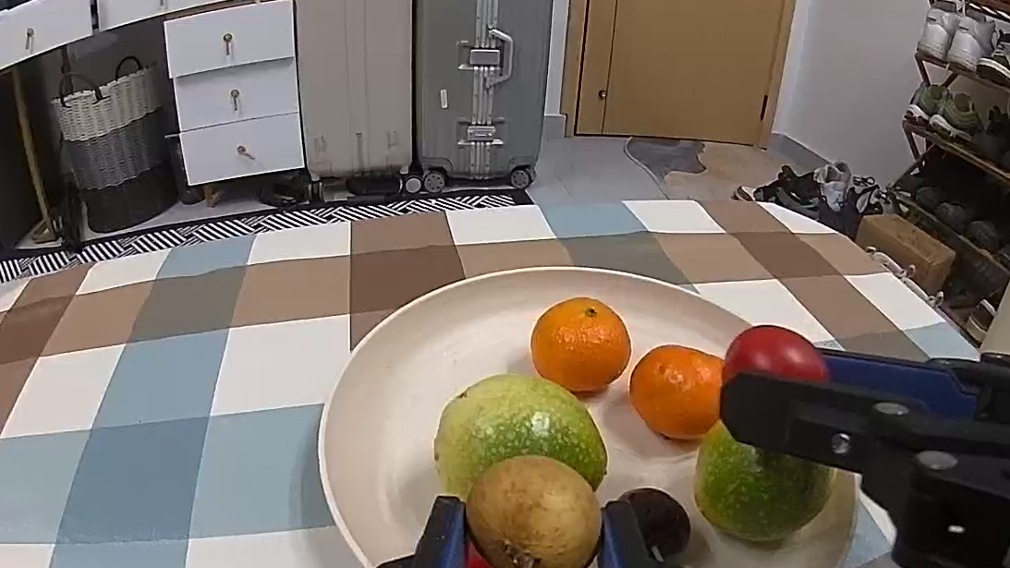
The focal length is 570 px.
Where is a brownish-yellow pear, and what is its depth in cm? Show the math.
Location: (536, 522)
Edges: (469, 533), (600, 512)
Apparent size = sqrt((600 - 469)^2 + (533 - 512)^2) = 133 px
Real size ≈ 2.7 cm
Depth = focal length * real size / apparent size = 570 * 2.7 / 133 = 11.6 cm
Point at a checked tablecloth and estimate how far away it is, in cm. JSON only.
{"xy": [86, 418], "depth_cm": 20.6}
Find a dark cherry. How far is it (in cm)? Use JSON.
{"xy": [659, 522], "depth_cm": 16.8}
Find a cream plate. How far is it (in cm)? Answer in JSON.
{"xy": [400, 381], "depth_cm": 22.6}
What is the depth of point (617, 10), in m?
1.712
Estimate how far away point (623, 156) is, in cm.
186.4
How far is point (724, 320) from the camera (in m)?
0.254
